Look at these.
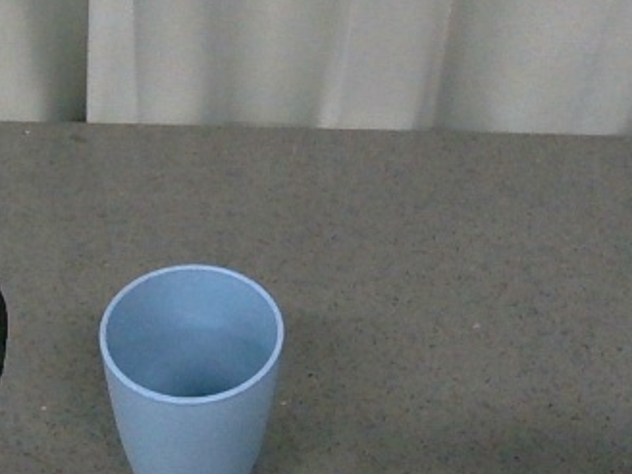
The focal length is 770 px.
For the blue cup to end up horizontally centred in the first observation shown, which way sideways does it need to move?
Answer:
right
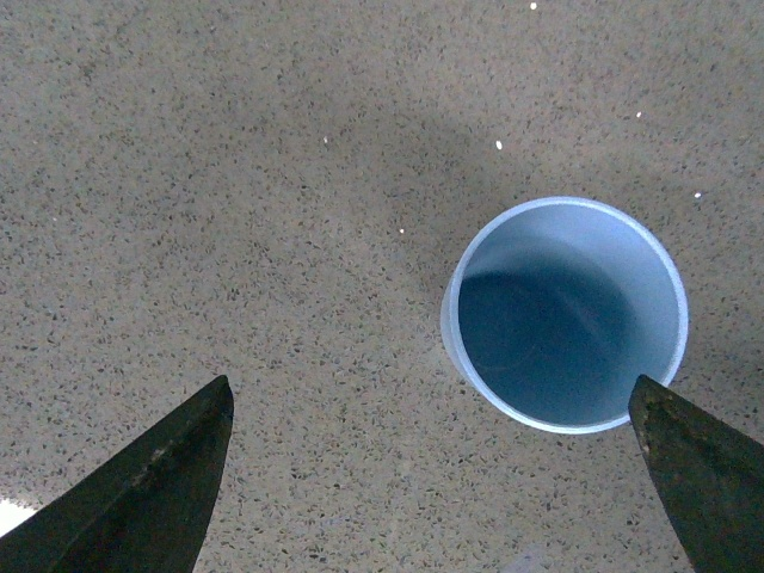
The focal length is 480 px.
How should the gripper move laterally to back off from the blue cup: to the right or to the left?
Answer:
left
